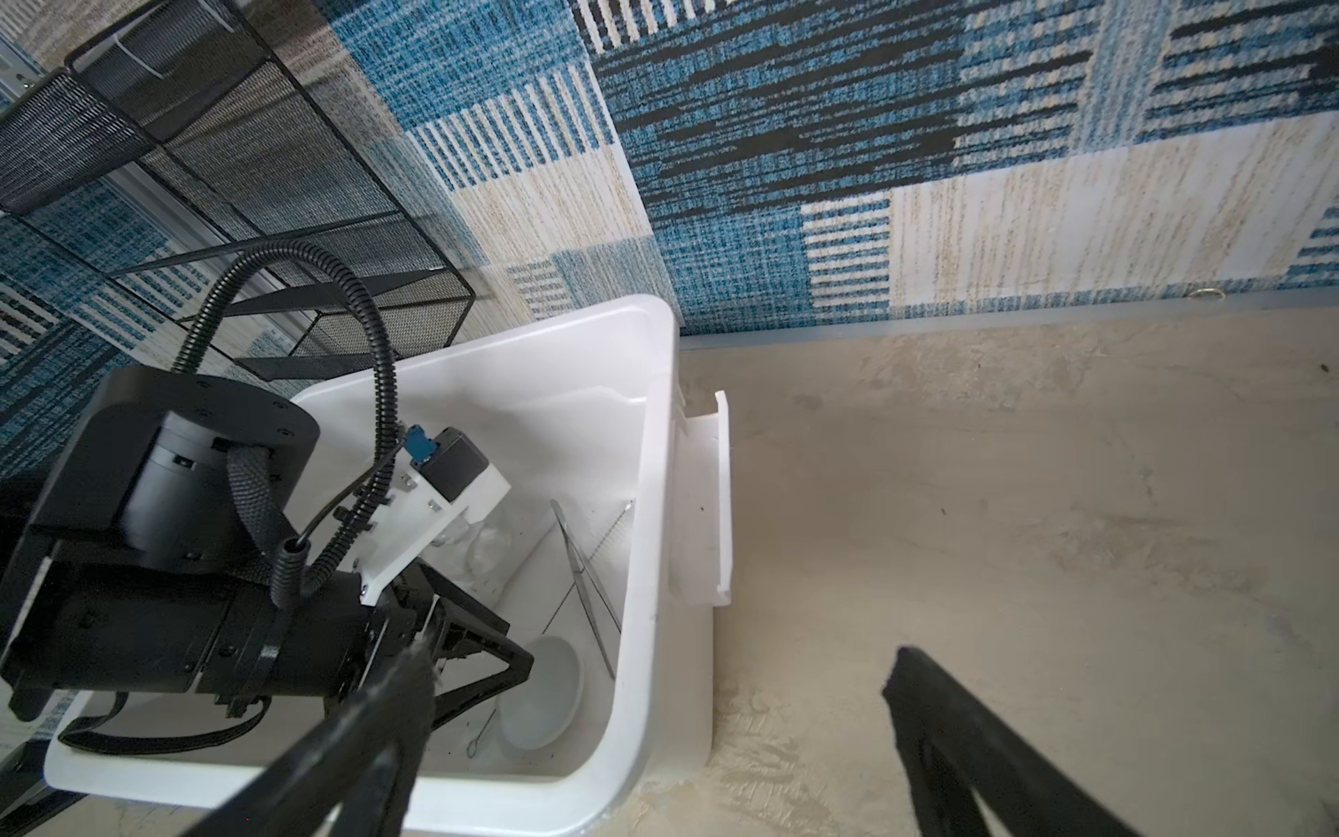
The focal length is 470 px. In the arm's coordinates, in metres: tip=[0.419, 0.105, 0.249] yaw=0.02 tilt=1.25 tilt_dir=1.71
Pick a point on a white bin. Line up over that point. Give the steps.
White bin: pixel (560, 393)
Where the gripper would land: (807, 809)
Error right in the image ≈ -0.104 m
Error up in the image ≈ 0.205 m
Image right, in the arm's axes = (cos(yaw), sin(yaw)) = (cos(0.02), sin(0.02)) = (1.000, 0.020)
Image up, in the arm's axes = (-sin(yaw), cos(yaw)) = (-0.020, 1.000)
Move = error right × image right + error up × image up = -0.104 × (1.000, 0.020) + 0.205 × (-0.020, 1.000) = (-0.108, 0.203) m
New position = tip + move = (0.419, 0.105) + (-0.108, 0.203) = (0.311, 0.308) m
Distance to move = √((-0.108)² + 0.203²) = 0.230 m
Lined up before the move (within 0.02 m)? 0.230 ≥ 0.02, so no
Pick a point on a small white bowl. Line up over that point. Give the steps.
Small white bowl: pixel (537, 707)
Where the gripper would land: (807, 809)
Error right in the image ≈ -0.172 m
Error up in the image ≈ 0.060 m
Image right, in the arm's axes = (cos(yaw), sin(yaw)) = (cos(0.02), sin(0.02)) = (1.000, 0.020)
Image up, in the arm's axes = (-sin(yaw), cos(yaw)) = (-0.020, 1.000)
Move = error right × image right + error up × image up = -0.172 × (1.000, 0.020) + 0.060 × (-0.020, 1.000) = (-0.173, 0.057) m
New position = tip + move = (0.419, 0.105) + (-0.173, 0.057) = (0.246, 0.162) m
Distance to move = √((-0.173)² + 0.057²) = 0.182 m
Lined up before the move (within 0.02 m)? 0.182 ≥ 0.02, so no
